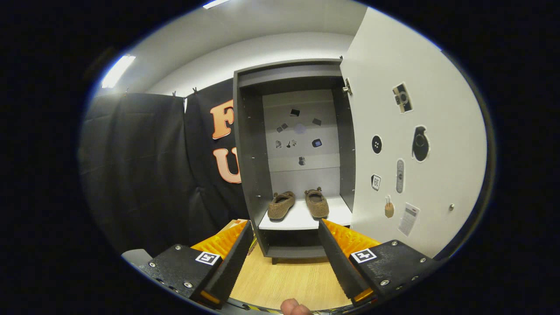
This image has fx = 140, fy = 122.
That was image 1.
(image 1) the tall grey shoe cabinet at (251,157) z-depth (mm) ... 496
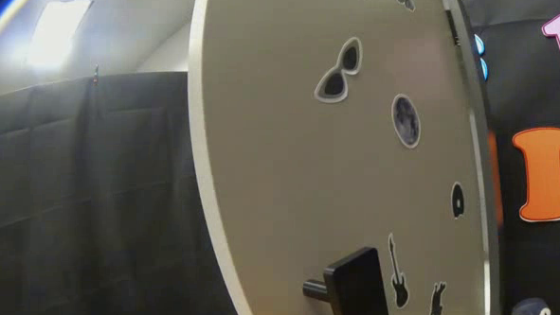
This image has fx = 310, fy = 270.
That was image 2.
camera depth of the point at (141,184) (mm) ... 1158
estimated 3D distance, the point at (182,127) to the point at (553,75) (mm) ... 1361
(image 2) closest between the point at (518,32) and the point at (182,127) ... point at (518,32)
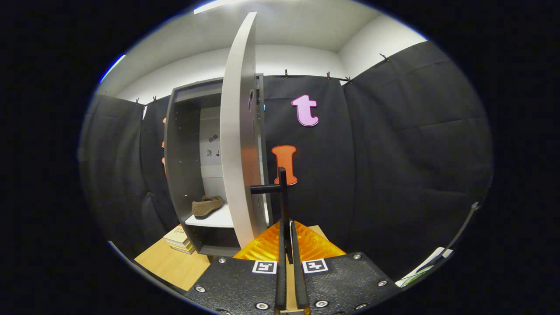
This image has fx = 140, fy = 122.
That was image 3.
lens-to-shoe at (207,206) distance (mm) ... 325
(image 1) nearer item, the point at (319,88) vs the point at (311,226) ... point at (311,226)
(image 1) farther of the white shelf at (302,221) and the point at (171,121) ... point at (171,121)
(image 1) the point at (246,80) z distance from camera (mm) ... 406
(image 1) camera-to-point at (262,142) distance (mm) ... 619
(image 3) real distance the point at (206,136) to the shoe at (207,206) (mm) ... 246
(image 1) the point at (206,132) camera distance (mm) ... 951
